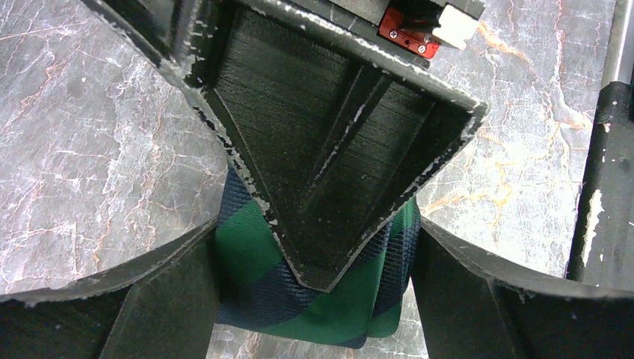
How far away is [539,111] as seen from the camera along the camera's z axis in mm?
196

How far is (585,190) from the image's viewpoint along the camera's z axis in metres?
0.182

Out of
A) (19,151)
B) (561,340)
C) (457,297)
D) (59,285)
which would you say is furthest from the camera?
(19,151)

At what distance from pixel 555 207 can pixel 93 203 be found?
25.5cm

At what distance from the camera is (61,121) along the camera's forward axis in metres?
0.189

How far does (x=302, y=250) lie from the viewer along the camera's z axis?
96 mm

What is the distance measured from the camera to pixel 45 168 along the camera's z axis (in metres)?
0.181

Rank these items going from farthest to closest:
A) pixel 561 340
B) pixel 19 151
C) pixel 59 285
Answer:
pixel 19 151 → pixel 59 285 → pixel 561 340

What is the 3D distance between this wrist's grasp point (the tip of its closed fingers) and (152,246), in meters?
0.091

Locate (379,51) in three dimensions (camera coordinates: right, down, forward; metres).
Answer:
(0.011, -0.024, 0.061)

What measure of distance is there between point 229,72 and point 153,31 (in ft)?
0.055

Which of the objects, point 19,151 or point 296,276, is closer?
point 296,276

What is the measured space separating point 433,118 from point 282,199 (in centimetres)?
4.4

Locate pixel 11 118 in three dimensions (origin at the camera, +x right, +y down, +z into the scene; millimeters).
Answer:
(-183, -37, 189)

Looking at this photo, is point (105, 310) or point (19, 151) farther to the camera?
point (19, 151)

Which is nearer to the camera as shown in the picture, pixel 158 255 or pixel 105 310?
pixel 105 310

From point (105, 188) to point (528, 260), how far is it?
233mm

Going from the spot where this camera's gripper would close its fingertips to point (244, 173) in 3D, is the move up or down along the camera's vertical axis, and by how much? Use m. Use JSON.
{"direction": "up", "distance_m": 0.020}

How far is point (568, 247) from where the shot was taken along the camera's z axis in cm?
17.2

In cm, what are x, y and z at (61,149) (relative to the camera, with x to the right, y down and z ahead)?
(-15.0, -1.8, 18.4)

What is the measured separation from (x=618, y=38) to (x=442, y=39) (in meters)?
0.230

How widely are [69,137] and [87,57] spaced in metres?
0.055

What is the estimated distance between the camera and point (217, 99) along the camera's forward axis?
7.4cm

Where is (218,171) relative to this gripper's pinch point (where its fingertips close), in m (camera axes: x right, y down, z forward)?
(-0.056, -0.024, 0.032)

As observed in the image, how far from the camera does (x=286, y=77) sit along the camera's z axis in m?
0.073

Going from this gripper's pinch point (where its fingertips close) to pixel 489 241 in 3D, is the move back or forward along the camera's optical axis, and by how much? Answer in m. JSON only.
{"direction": "forward", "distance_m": 0.024}

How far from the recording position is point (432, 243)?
113 mm
